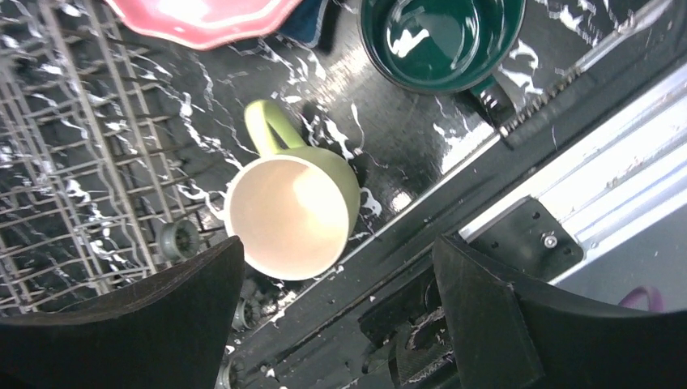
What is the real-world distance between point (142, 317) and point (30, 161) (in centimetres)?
41.3

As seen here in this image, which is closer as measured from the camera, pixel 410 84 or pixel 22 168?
pixel 410 84

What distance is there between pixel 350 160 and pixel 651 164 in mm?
234

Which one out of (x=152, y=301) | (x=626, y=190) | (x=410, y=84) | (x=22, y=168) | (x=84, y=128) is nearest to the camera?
(x=152, y=301)

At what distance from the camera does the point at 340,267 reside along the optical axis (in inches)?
13.25

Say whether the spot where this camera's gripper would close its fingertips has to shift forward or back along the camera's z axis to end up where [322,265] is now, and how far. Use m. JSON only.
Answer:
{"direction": "forward", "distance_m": 0.072}

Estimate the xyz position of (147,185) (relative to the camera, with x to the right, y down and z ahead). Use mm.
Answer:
(-195, -12, 346)

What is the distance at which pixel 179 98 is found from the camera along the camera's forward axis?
317 mm

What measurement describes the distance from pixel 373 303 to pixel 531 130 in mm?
206

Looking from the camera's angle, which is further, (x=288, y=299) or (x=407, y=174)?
(x=288, y=299)

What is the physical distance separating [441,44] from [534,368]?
0.248 meters

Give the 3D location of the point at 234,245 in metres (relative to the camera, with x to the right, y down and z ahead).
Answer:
(-0.042, 0.018, 0.134)

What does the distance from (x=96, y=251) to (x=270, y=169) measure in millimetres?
278

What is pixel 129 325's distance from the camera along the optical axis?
2.62 inches

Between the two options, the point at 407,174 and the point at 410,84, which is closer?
the point at 410,84

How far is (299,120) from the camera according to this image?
303 mm

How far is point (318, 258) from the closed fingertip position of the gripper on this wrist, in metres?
0.084

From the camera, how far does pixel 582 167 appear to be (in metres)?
0.276

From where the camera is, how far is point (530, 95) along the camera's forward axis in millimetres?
268

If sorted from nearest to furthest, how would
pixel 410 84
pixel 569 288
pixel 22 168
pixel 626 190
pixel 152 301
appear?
pixel 152 301
pixel 410 84
pixel 626 190
pixel 569 288
pixel 22 168

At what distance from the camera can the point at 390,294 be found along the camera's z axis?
1.081 ft

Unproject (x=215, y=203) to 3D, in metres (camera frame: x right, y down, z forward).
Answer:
(-0.125, 0.005, 0.339)

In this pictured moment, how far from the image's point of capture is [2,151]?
36.5 cm

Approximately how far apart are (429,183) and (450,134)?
44 mm

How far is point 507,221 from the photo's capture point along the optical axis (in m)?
0.292

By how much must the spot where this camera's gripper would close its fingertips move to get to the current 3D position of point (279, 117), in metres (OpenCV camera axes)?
(-0.039, -0.075, 0.104)

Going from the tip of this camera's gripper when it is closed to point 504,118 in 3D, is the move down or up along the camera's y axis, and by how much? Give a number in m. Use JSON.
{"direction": "up", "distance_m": 0.066}
